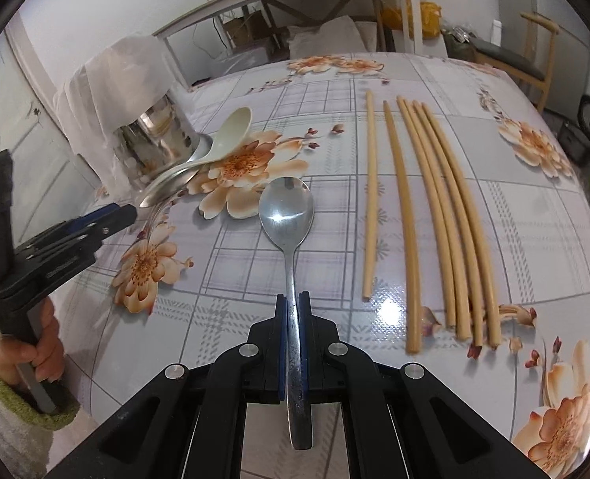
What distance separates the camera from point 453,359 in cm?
9.0

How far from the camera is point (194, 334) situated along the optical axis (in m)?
0.13

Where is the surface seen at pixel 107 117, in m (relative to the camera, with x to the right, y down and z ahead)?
(-0.151, -0.099, 0.132)

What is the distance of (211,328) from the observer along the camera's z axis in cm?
13.3

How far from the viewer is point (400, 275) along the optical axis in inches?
4.86

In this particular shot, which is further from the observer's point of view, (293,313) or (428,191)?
(428,191)

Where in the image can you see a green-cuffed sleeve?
(15, 438)

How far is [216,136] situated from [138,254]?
14.4 cm

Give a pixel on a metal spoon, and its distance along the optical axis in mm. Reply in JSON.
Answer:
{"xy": [286, 209], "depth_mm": 160}

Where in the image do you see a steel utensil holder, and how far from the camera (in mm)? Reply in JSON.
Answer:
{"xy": [156, 134], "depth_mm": 186}

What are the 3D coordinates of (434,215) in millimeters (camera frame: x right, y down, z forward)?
(88, -16, 135)

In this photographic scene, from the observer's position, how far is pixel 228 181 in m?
0.20

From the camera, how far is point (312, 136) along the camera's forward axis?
21.0 centimetres

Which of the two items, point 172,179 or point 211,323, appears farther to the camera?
point 172,179

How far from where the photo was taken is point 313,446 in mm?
84

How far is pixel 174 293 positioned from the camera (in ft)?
0.50

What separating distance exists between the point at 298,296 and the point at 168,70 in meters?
0.23

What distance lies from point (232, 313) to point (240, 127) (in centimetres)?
16.6

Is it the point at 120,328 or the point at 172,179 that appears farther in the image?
the point at 172,179

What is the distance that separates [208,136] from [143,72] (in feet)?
0.41

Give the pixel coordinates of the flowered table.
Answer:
[527,241]
